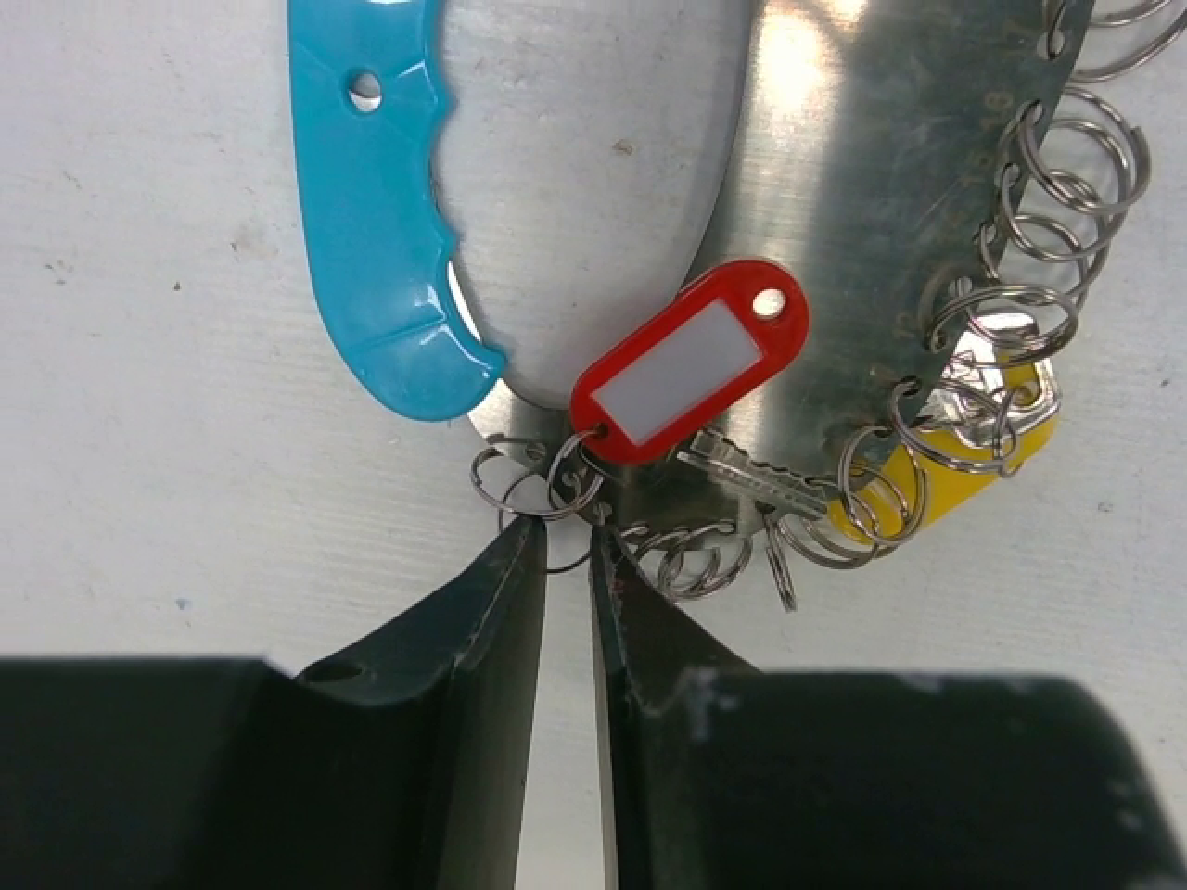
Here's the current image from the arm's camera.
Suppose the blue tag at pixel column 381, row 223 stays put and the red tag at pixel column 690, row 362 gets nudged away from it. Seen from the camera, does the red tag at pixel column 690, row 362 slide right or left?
Right.

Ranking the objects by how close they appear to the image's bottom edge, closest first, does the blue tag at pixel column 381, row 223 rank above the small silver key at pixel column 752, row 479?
No.

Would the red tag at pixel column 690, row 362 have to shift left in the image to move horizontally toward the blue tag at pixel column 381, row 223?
Yes.

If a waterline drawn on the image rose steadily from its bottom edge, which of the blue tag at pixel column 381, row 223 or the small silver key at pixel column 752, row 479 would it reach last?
The blue tag.

